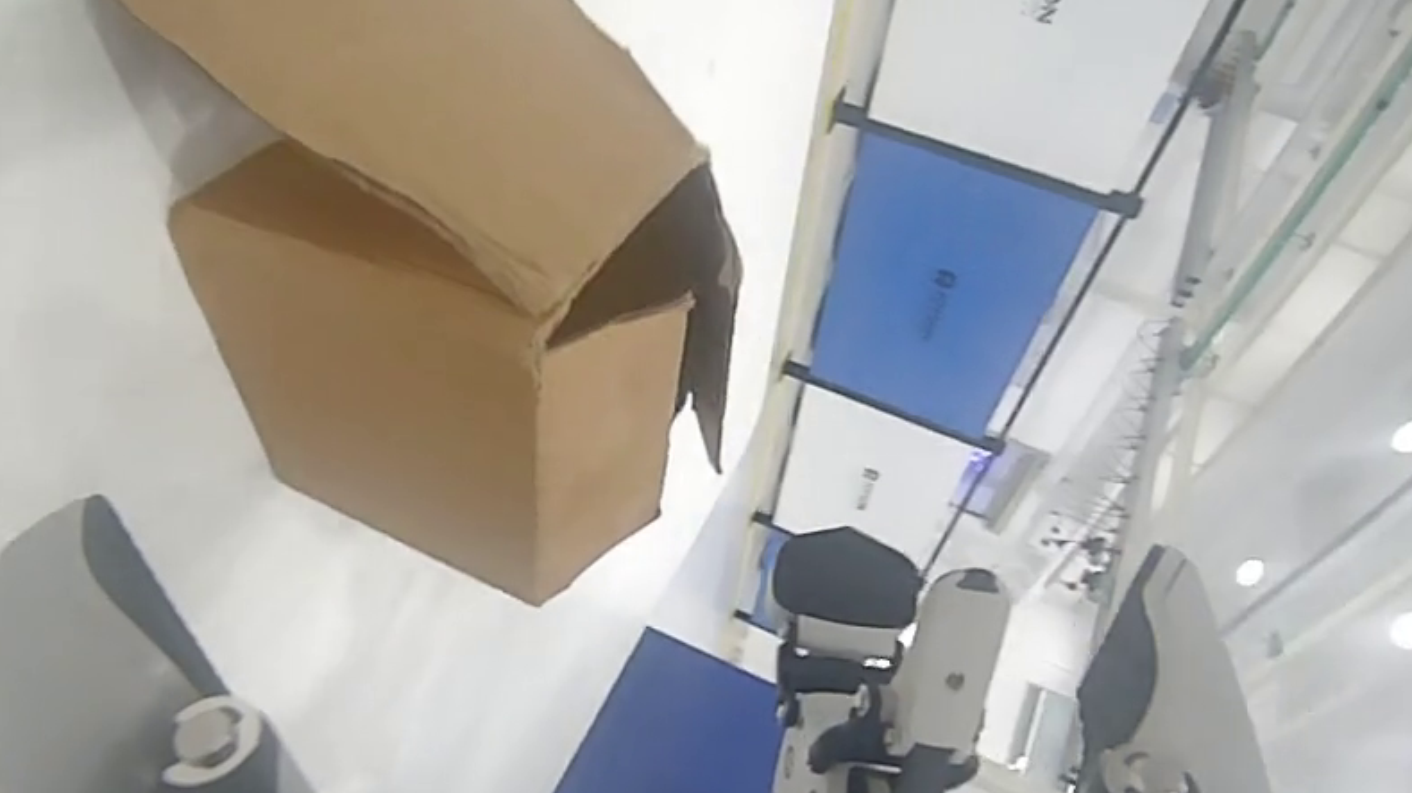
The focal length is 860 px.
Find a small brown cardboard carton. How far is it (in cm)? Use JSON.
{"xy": [466, 298], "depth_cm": 15.0}
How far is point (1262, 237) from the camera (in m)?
5.40
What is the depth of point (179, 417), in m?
0.18
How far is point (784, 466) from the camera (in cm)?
501.0
